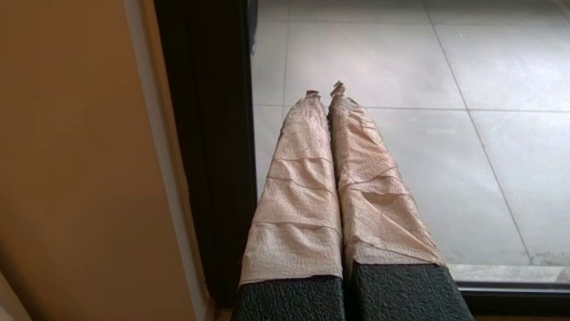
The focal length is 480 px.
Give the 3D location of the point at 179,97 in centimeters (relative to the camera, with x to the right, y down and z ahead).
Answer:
(-11.1, -6.7, 50.6)

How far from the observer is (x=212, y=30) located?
1.536ft

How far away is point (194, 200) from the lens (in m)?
0.628

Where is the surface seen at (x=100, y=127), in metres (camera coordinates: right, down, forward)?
(-0.162, -0.030, 0.420)

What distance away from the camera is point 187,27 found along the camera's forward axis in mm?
457

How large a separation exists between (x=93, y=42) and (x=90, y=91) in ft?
0.150

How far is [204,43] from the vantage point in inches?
18.77

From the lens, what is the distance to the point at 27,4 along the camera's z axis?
1.092 feet

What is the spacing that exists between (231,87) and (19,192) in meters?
0.230

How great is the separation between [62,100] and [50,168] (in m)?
0.077

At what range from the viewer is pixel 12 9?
33.3 centimetres

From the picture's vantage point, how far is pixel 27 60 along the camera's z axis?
361 millimetres

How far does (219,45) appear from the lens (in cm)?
48.2

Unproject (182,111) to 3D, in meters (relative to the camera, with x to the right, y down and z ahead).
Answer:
(-0.111, -0.053, 0.520)

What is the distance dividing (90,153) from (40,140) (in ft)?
0.140

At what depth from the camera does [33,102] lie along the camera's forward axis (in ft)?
1.268
